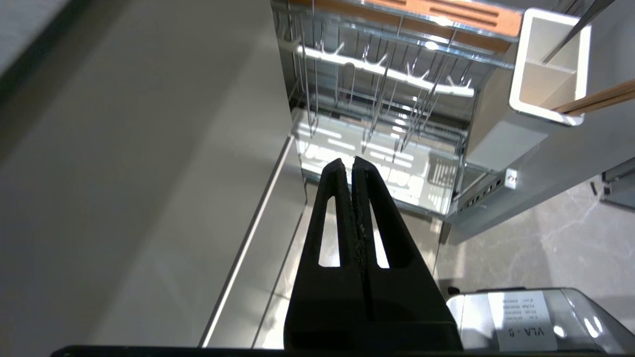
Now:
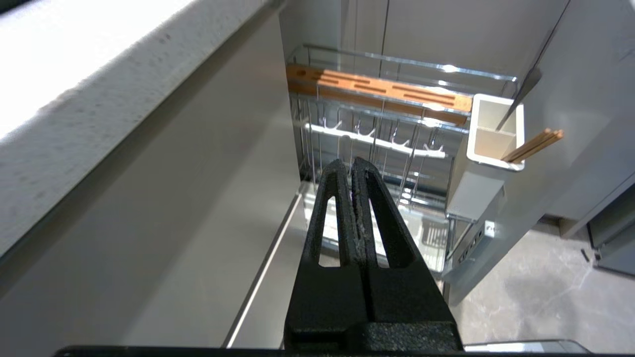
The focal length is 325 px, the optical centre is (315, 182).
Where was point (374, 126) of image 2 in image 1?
[386, 50]
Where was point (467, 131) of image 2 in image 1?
[512, 66]
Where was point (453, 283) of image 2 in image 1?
[455, 224]
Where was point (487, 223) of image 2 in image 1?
[509, 172]
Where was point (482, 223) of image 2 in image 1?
[503, 171]
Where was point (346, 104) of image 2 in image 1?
[350, 22]
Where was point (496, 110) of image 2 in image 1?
[551, 33]
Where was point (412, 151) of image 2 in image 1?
[432, 87]
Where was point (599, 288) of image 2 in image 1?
[602, 222]
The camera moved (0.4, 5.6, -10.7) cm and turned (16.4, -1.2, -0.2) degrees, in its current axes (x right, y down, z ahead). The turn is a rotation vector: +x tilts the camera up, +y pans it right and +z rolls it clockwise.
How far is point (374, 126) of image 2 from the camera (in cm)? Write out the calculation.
In image 1: (386, 50)
Lens distortion: small
With the camera's turn undone = (386, 50) rotated by (-16.4, 1.2, 0.2) degrees = (388, 149)
Shift in y = 149 − 126 = 23 px
Pixels from centre = 149 − 182 = -33 px
Depth = (focal length × move down − pixels from centre × move ahead) ÷ shift = (325 × 5.6 − (-33) × (-10.7)) ÷ 23 = (1820 − 353.1) ÷ 23 = 1466.9 ÷ 23 = 63.8 cm
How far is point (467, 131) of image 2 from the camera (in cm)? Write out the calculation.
In image 1: (512, 66)
Lens distortion: small
With the camera's turn undone = (512, 66) rotated by (-16.4, 1.2, 0.2) degrees = (510, 163)
Shift in x = 510 − 467 = 43 px
Pixels from centre = 510 − 315 = 195 px
Depth = (focal length × move right − pixels from centre × move ahead) ÷ shift = (325 × 0.4 − 195 × (-10.7)) ÷ 43 = (130 − (-2086.5)) ÷ 43 = 2216.5 ÷ 43 = 51.5 cm
